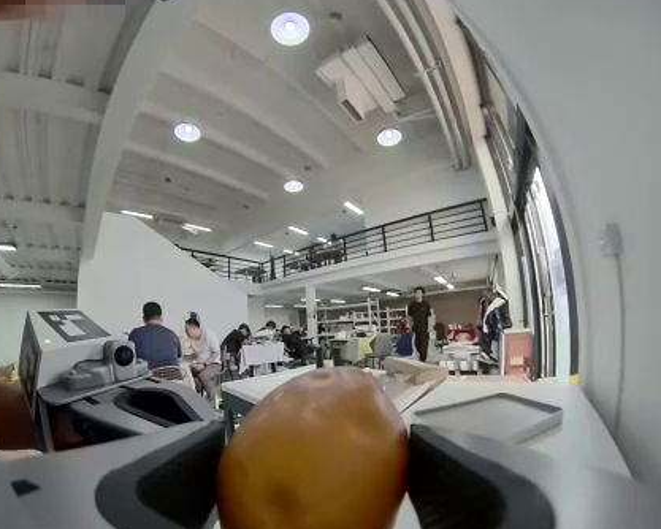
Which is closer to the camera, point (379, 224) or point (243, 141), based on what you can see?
point (243, 141)

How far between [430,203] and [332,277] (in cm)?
325.7

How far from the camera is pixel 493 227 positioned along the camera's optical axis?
4.49m

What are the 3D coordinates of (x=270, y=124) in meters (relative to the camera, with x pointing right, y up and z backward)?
(-1.279, 3.155, -4.968)

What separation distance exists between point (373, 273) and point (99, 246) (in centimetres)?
605.2

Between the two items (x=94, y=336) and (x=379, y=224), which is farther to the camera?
(x=379, y=224)

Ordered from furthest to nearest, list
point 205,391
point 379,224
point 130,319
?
point 379,224, point 130,319, point 205,391

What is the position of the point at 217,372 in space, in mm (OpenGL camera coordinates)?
(-1586, -1492, -2894)

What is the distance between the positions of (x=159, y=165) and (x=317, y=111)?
4.07 metres

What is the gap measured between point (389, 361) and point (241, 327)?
3.91 m

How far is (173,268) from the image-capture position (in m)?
4.64

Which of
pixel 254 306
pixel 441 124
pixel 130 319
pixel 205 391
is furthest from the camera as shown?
pixel 254 306

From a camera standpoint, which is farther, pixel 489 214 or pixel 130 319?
pixel 489 214

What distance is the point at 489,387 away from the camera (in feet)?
2.77

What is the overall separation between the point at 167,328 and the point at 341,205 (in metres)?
5.34

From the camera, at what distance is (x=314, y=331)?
680.2cm

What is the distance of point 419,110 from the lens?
469.5 centimetres

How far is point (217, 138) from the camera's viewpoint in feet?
16.10

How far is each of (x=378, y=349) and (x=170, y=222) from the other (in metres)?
7.25

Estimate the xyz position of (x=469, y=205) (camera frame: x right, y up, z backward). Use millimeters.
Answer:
(3376, 1523, -5455)

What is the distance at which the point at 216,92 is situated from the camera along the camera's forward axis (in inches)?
156.23

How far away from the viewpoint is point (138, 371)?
17.5cm

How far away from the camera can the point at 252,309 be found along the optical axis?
7299 millimetres
